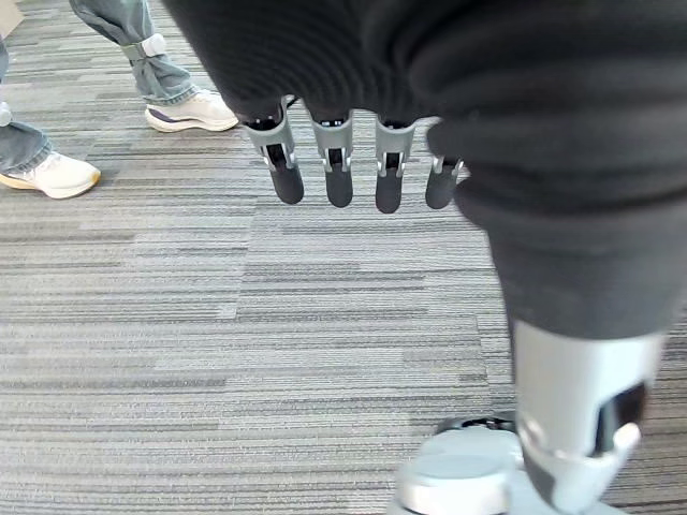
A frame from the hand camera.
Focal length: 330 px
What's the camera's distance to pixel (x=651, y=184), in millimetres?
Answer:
About 49 millimetres
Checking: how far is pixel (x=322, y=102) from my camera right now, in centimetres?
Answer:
About 8.2 centimetres
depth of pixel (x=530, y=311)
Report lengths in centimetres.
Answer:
About 6.7 centimetres
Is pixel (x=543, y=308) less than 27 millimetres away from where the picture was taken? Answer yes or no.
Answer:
No
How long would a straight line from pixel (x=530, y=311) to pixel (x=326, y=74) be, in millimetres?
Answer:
About 66 millimetres
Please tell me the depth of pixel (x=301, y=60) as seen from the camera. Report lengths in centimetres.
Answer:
About 7.1 centimetres
